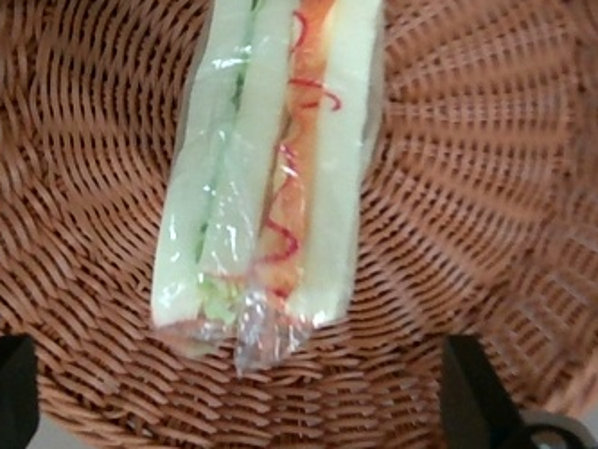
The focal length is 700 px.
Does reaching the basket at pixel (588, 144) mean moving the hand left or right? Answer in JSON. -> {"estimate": "right"}
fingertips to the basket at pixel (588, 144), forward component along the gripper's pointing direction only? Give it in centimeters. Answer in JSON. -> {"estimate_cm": 10.7}
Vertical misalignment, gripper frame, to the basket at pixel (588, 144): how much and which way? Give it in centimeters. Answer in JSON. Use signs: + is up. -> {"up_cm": 3.1}
